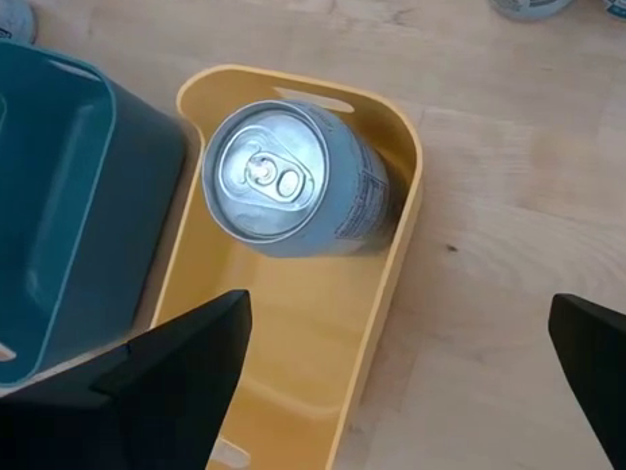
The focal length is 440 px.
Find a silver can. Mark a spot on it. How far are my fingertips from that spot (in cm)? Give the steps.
Where the fingertips would meet: pixel (402, 304), depth ≈ 10.9 cm
Silver can: pixel (297, 187), depth ≈ 16.2 cm
Ahead = object depth − fingertip depth = 16.2 − 10.9 = 5.3 cm
Right of the fingertips ≈ -3.4 cm
Down from the fingertips ≈ -3.4 cm
Total distance = √(ahead² + right² + down²) = √(5.3² + (-3.4)² + (-3.4)²) = 7.2 cm
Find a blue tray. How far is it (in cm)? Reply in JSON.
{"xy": [37, 292], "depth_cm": 35.7}
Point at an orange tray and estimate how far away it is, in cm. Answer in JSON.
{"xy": [321, 296], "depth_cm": 28.6}
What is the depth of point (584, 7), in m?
0.251
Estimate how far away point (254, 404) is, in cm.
28.3
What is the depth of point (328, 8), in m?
0.300
